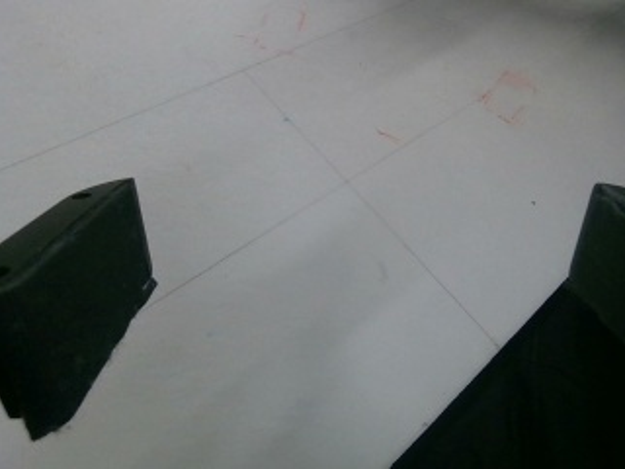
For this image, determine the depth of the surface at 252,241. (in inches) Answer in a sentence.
Measured from the camera, the surface at 252,241 is 7.6in away.
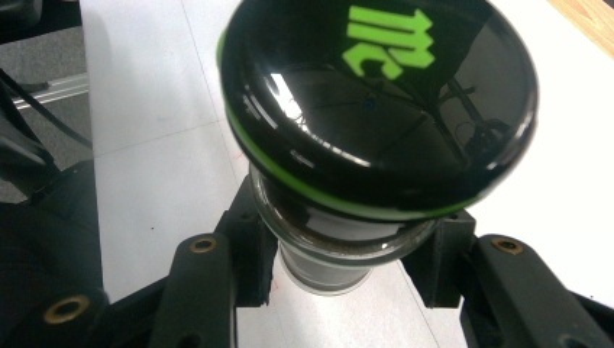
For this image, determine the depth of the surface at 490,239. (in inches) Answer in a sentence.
Measured from the camera, the surface at 490,239 is 2.8in away.
